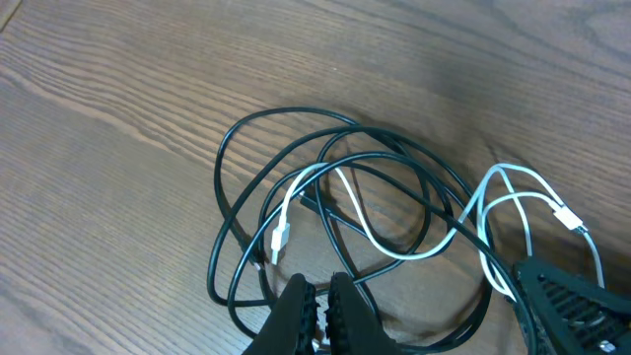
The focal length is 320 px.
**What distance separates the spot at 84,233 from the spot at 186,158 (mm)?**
124 mm

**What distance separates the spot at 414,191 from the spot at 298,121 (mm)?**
123 mm

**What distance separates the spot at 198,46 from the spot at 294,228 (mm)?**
222 mm

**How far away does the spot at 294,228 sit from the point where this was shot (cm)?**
27.8 cm

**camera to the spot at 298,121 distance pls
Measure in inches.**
11.9 in

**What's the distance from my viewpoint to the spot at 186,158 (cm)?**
31.0 cm

